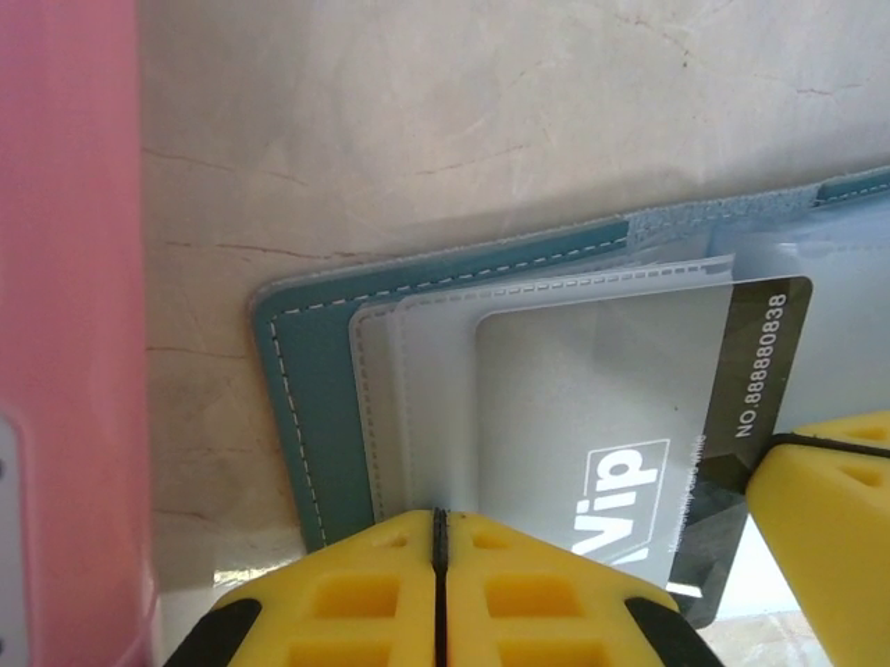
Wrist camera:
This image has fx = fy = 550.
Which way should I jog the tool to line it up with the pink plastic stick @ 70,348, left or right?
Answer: Left, no doubt.
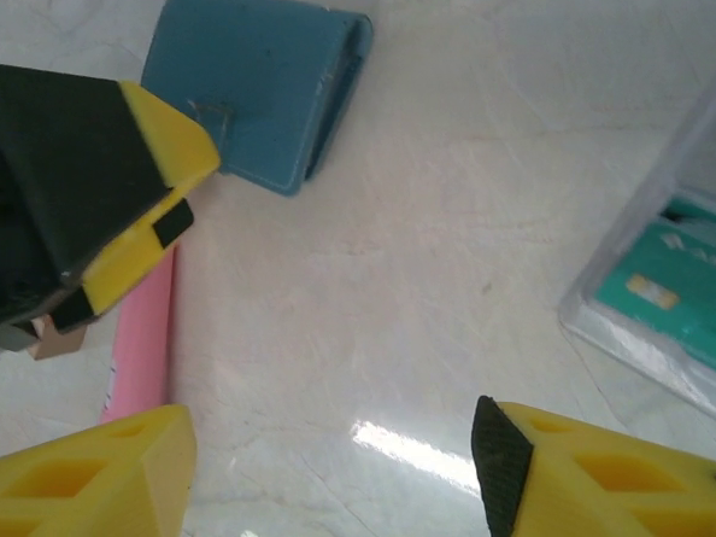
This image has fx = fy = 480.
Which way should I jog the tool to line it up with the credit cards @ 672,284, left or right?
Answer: Right, no doubt.
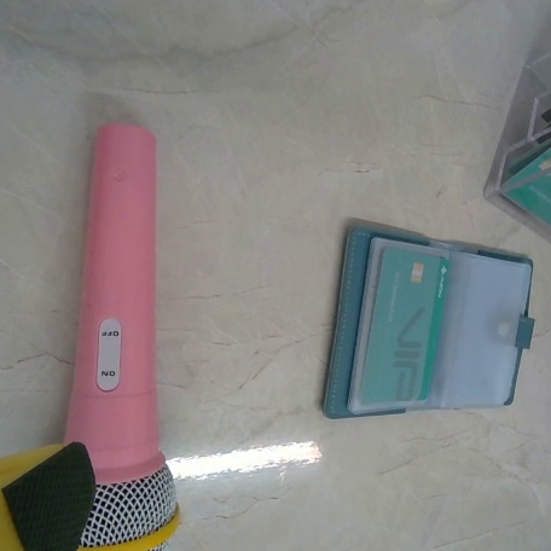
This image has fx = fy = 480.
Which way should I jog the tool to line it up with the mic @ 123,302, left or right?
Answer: Left, no doubt.
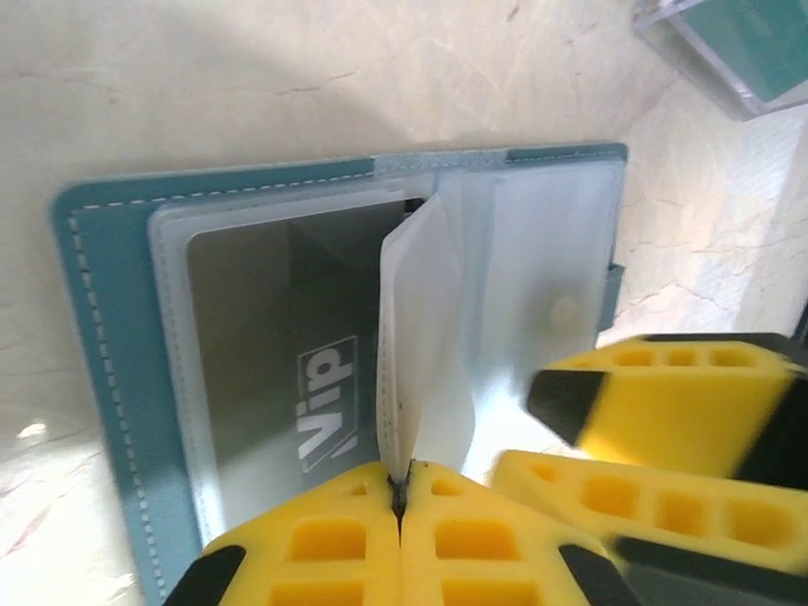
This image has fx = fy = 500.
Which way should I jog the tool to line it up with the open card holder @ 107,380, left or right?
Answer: Left, no doubt.
